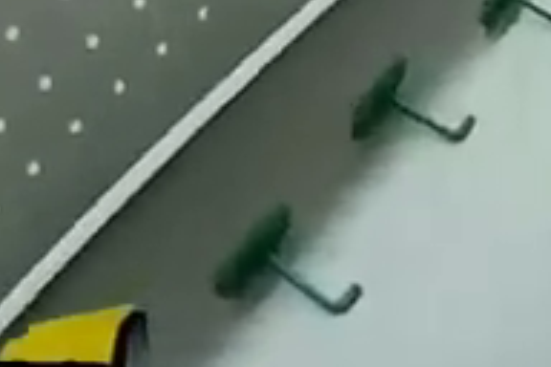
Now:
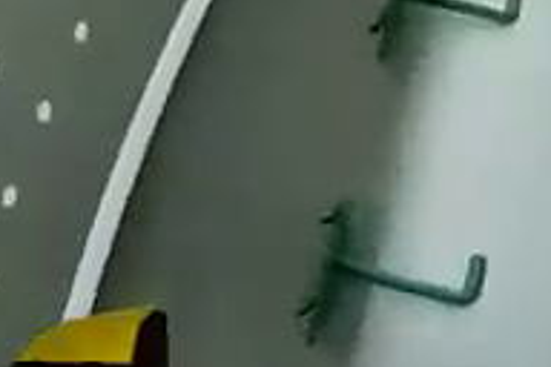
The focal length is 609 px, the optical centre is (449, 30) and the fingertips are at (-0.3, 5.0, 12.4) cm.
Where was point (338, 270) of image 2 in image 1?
[264, 257]
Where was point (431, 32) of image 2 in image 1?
[397, 131]
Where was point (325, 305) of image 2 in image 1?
[245, 276]
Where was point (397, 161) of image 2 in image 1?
[337, 205]
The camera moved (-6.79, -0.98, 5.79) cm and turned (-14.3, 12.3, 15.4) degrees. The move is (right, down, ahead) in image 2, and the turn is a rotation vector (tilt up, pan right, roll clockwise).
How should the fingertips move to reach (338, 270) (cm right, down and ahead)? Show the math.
Same point in image 1: (264, 257)
Lens distortion: large, but it has little effect on this depth
Without the rotation = (264, 257) rotated by (14.3, -12.3, -15.4) degrees = (179, 166)
Disparity in x = 179 − 338 = -159 px
Pixels from centre = 179 − 449 = -270 px
Depth = (focal length × move right − pixels from centre × move ahead) / disparity = (609 × (-6.79) − (-270) × 5.79) / (-159) = (-4135.11 − (-1563.3)) / (-159) = -2571.81 / (-159) = 16.2 cm
Right of the camera ≈ -3.2 cm
Down from the camera ≈ 6.9 cm
From the fingertips = (right, down, depth) − fingertips = (-3.2, 6.9, 16.2) − (-0.3, 5.0, 12.4) = (-2.9, 1.9, 3.8) cm
Is that point where the fingertips would close? no
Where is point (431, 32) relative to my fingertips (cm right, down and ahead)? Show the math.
Same point in image 1: (397, 131)
Lens distortion: small
Without the rotation = (397, 131) rotated by (14.3, -12.3, -15.4) degrees = (273, 9)
Disparity in x = 273 − 431 = -158 px
Pixels from centre = 273 − 449 = -176 px
Depth = (focal length × move right − pixels from centre × move ahead) / disparity = (609 × (-6.79) − (-176) × 5.79) / (-158) = (-4135.11 − (-1019.04)) / (-158) = -3116.07 / (-158) = 19.7 cm
Right of the camera = (x − centre x) × depth / focal length = (431 − 449) × 19.7 / 609 = -0.6 cm
Down from the camera = (y − centre y) × depth / focal length = (32 − 30) × 19.7 / 609 = 0.1 cm
From the fingertips = (right, down, depth) − fingertips = (-0.6, 0.1, 19.7) − (-0.3, 5.0, 12.4) = (-0.3, -4.9, 7.3) cm
Is that point where the fingertips would close? no
